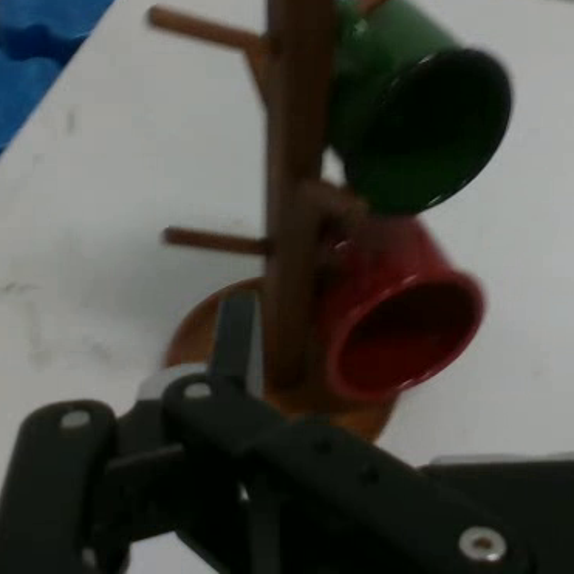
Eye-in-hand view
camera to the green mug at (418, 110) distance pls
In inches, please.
17.9

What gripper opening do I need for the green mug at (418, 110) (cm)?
8.5

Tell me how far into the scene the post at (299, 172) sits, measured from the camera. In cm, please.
43.6

